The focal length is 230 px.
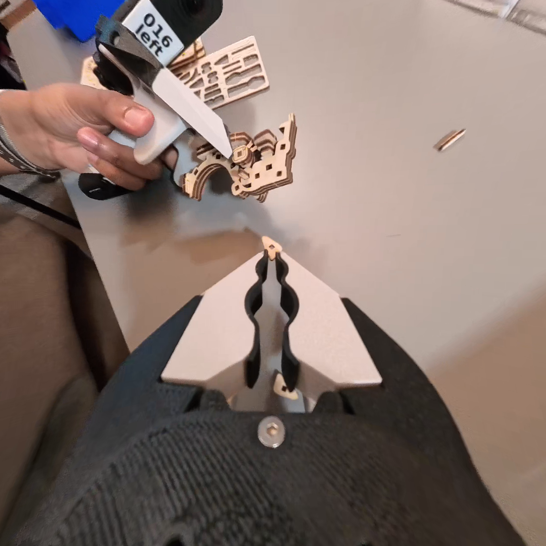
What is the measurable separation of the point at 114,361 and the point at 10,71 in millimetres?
1087

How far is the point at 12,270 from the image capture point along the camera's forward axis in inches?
7.76

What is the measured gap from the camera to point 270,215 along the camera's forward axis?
0.20 metres

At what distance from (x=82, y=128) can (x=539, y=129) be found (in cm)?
32.8

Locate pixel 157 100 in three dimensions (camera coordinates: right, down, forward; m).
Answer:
(-0.078, -0.117, 0.154)

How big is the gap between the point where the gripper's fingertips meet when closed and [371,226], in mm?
78

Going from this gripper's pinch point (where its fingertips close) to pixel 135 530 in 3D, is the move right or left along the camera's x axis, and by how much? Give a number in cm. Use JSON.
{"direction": "left", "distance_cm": 2.3}

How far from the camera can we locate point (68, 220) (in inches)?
36.18

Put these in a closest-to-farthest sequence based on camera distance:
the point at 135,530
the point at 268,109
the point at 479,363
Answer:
the point at 135,530
the point at 479,363
the point at 268,109

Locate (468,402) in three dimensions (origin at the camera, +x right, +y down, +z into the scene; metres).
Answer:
(0.110, 0.072, 0.128)

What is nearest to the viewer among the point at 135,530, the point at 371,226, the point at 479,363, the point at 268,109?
the point at 135,530

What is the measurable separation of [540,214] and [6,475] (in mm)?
358

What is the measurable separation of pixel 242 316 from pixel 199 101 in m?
0.14

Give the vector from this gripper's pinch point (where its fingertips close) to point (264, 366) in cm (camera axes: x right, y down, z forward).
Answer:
(-0.6, 8.0, 0.8)

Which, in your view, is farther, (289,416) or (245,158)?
(245,158)

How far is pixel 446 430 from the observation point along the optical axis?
5.4cm

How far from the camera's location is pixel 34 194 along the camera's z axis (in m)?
1.43

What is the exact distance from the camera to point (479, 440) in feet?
0.40

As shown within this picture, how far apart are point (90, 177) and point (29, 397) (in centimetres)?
16.9

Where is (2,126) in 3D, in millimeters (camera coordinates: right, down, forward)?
(-223, -121, 189)

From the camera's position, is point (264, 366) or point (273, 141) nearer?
point (273, 141)

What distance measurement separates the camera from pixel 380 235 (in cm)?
16.8

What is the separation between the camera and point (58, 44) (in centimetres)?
37.8

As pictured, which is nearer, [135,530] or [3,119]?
[135,530]

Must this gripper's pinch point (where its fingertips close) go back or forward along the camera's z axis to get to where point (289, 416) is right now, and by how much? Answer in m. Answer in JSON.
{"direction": "back", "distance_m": 0.100}

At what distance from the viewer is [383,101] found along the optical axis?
200 mm

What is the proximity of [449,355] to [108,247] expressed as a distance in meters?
0.29
